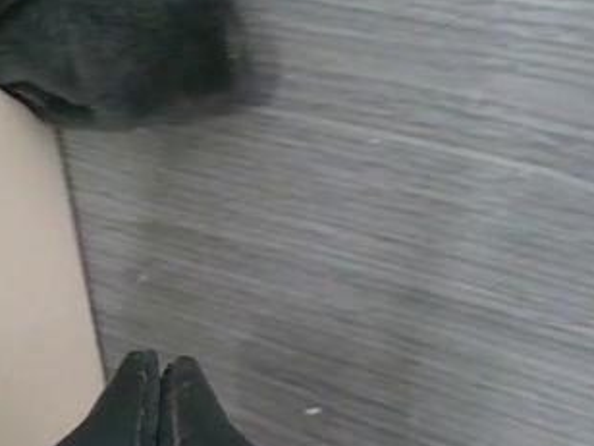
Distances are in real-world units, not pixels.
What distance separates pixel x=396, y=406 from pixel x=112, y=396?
roughly 8.9 centimeters
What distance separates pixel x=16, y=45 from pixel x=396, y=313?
roughly 10.6 centimeters
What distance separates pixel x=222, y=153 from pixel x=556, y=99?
roughly 7.7 centimeters
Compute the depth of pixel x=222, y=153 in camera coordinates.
About 20.9 centimeters.
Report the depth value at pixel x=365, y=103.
Pixel x=365, y=103 sits about 20.4 centimeters away.
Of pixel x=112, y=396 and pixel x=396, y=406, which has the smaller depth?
Pixel x=112, y=396 is in front.
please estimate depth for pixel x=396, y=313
Looks like 19.3 centimeters.
